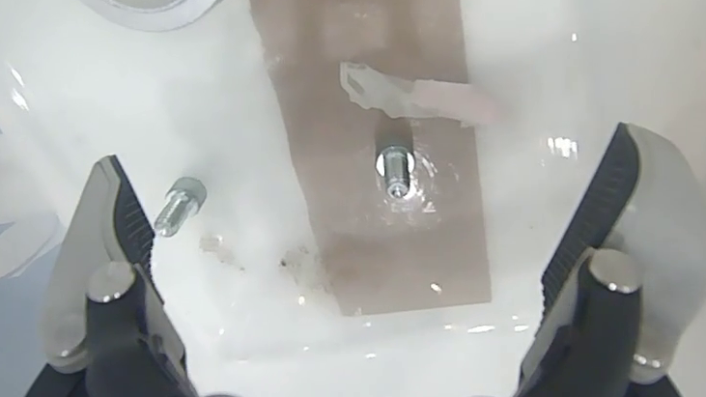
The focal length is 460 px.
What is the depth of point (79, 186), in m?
0.164
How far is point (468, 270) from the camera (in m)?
0.179
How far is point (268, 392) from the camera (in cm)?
22.3
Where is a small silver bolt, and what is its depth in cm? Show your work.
Location: (186, 195)
Endpoints: (163, 236), (195, 179)
Apparent span = √((195 - 163)² + (236 - 179)²) = 65 px
Physical span ≈ 2.3 cm
Distance from the camera = focal length × physical span / apparent span = 460 × 2.3 / 65 = 16.3 cm
